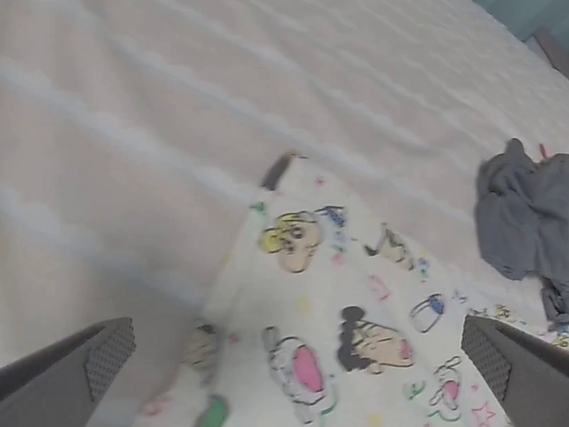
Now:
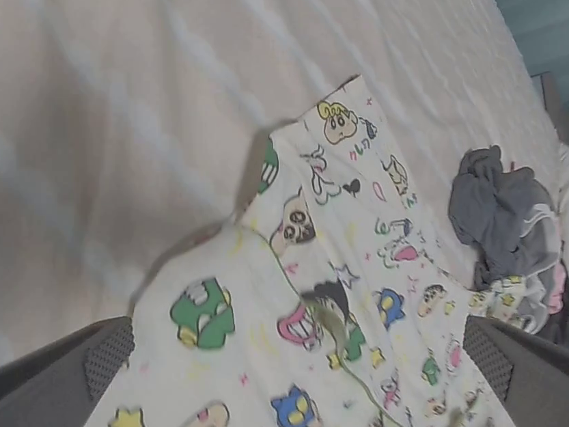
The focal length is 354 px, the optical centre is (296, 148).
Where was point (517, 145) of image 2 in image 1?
[538, 122]
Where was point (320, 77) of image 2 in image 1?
[225, 180]
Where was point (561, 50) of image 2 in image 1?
[541, 2]
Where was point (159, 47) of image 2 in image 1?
out of view
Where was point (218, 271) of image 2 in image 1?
out of view
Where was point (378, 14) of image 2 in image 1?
[298, 61]
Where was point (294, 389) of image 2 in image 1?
out of view
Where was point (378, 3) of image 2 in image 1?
[295, 48]
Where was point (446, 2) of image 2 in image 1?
[391, 9]
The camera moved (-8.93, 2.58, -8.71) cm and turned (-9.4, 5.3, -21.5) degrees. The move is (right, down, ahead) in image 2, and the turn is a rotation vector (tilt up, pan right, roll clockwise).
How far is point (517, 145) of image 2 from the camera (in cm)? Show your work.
In image 1: (538, 122)
Lens distortion: too large to triangulate
Estimated depth: about 80.2 cm
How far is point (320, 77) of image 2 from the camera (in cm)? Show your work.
In image 1: (225, 180)
Lens distortion: small
Without the rotation = (225, 180) rotated by (9.4, -5.3, 21.5) degrees = (194, 88)
Shift in x = 194 - 320 = -126 px
Pixels from centre = 194 - 296 = -102 px
Depth = (focal length * move right - pixels from centre * move ahead) / shift = (354 * (-8.93) - (-102) * (-8.71)) / (-126) = (-3161.22 - 888.42) / (-126) = -4049.64 / (-126) = 32.1 cm
